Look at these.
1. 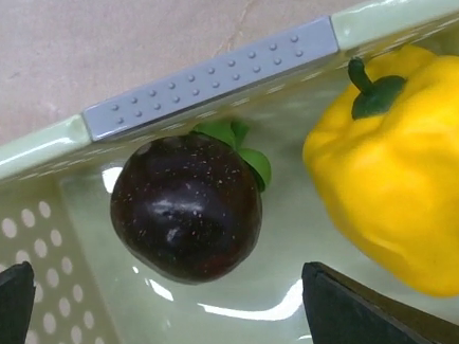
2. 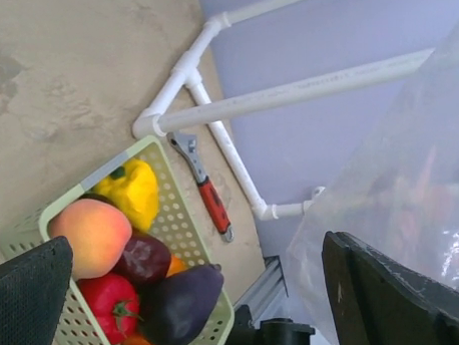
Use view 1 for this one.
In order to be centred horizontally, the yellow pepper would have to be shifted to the left.
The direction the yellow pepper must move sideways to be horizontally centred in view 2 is right.
